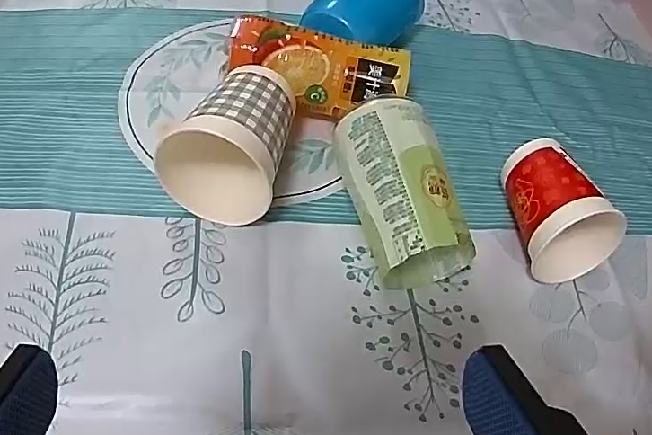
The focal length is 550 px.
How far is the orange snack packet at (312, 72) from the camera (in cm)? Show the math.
Physical size ~ 12.1 cm
Opposite edges: (229, 52), (405, 95)
Size in the image = sqrt((405 - 229)**2 + (95 - 52)**2) = 181 px
Distance = focal length * physical size / size in the image = 550 * 12.1 / 181 = 36.8 cm
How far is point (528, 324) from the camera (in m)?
0.311
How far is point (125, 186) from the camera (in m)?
0.357
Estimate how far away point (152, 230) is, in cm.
33.8
